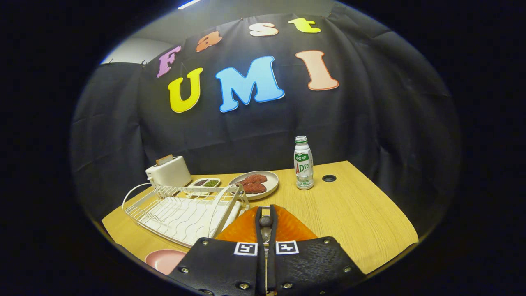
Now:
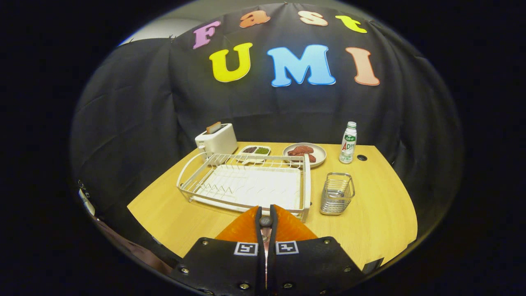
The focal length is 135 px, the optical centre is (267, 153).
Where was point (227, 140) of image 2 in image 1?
[177, 173]
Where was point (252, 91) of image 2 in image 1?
[202, 119]
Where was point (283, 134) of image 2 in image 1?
[237, 163]
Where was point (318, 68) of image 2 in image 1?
[264, 82]
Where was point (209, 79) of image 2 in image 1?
[167, 110]
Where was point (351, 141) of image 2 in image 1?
[303, 160]
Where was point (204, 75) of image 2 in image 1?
[163, 106]
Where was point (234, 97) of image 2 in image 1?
[187, 127]
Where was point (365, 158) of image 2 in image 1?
[334, 178]
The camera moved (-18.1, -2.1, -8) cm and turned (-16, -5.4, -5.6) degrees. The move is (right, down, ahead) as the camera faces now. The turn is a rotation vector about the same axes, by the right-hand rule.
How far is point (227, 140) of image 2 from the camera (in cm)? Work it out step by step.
Match in image 1: (177, 173)
Lens distortion: too large to triangulate
Estimated depth ≈ 67.4 cm
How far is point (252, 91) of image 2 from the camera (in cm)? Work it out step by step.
Match in image 1: (202, 119)
Lens distortion: too large to triangulate
Estimated depth ≈ 67.2 cm
